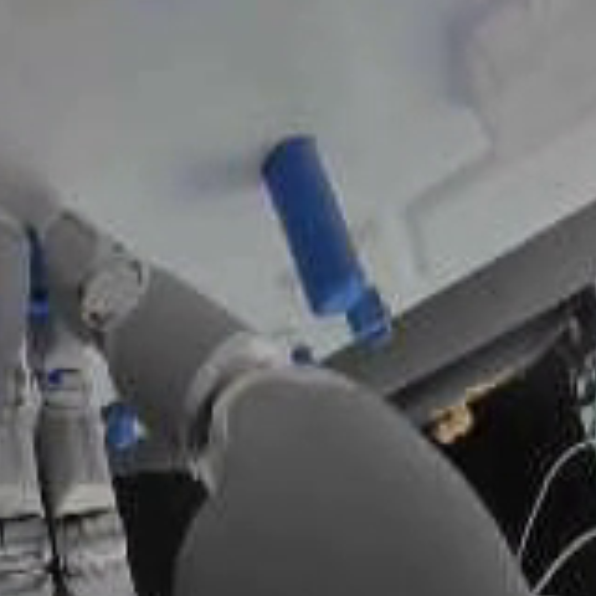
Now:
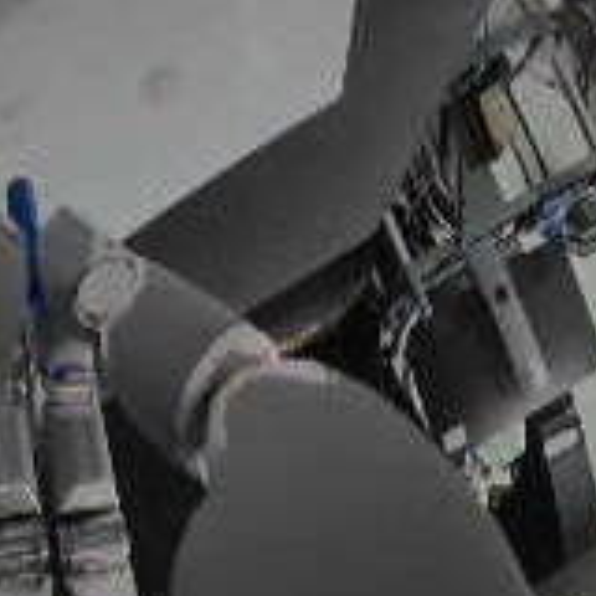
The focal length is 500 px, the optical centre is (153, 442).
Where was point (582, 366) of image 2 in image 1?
out of view
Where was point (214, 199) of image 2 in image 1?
[521, 255]
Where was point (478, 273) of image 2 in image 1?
out of view
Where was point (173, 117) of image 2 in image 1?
[540, 206]
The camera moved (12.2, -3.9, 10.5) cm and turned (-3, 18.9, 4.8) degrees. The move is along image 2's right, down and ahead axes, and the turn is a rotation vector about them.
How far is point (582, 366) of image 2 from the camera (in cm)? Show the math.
Same point in image 1: out of view, so can't triangulate
Estimated depth ≈ 105.3 cm
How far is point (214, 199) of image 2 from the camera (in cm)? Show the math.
Same point in image 1: (521, 255)
Lens distortion: too large to triangulate
Estimated depth ≈ 28.0 cm
